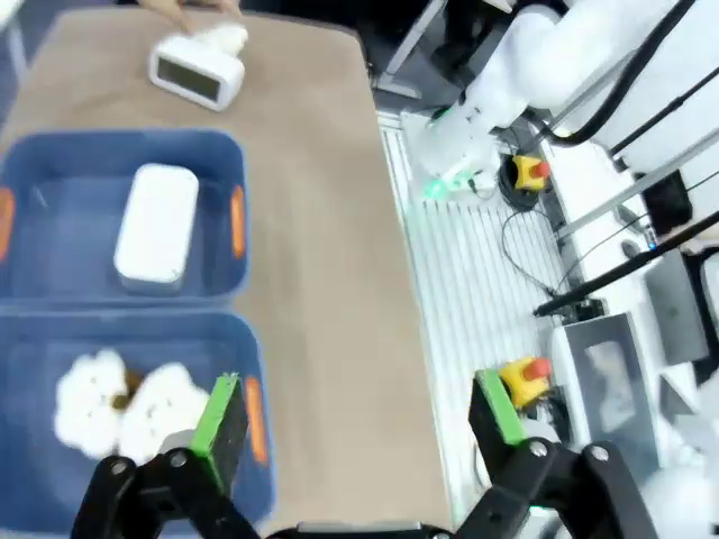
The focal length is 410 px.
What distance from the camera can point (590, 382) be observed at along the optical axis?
76.9 centimetres

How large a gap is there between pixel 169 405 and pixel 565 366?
2.426 feet

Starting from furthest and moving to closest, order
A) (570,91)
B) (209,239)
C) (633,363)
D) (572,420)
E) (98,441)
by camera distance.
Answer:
(633,363) → (572,420) → (570,91) → (209,239) → (98,441)

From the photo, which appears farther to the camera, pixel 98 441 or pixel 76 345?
pixel 76 345

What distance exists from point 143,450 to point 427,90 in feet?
7.444

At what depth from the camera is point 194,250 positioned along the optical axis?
0.443m

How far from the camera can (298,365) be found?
450 mm

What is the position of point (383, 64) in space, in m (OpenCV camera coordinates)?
(0.136, -1.172, 2.057)

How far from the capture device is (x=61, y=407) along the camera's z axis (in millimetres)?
286

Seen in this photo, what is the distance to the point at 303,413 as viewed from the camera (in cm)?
43.1

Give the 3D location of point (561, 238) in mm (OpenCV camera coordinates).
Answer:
(528, -96, 974)

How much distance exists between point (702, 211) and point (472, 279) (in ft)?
4.728

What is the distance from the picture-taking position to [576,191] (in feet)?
3.478

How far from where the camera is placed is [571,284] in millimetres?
940

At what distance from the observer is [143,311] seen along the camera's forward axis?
0.316 m

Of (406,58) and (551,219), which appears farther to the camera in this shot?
(406,58)

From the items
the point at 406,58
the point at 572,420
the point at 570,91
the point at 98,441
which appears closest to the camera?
the point at 98,441

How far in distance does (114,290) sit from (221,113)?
29.7 cm

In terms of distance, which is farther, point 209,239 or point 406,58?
point 406,58

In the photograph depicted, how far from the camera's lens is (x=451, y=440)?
0.661 metres

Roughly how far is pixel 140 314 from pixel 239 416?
0.770ft

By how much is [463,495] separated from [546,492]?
0.640m

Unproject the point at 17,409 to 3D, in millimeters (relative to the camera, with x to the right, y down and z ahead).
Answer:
(-349, 137, 294)
